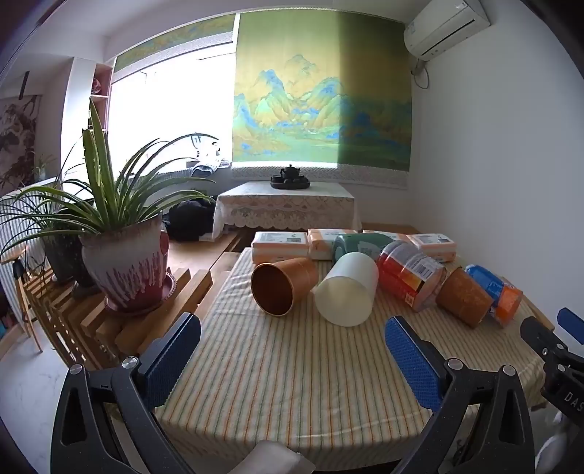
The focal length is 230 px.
Input: For the log: distance between point (x=337, y=396) and the white cup at (x=347, y=292), in m?
Output: 0.124m
Input: Tell me the distance between the striped tabletop at (x=292, y=372) and point (x=433, y=247). Report lengths in m.
Output: 0.406m
Input: Tell me the distance from the viewpoint to the striped tabletop at (x=292, y=372). Report lengths in m.
Output: 0.213m
Input: Quick sanity check: the white cup at (x=347, y=292) more than 0.1m out from the camera? Answer yes or no.
Output: yes
Input: What's the front-to-back distance from point (x=480, y=254) to point (x=141, y=131), relative to the camera, in m?
Output: 0.848m
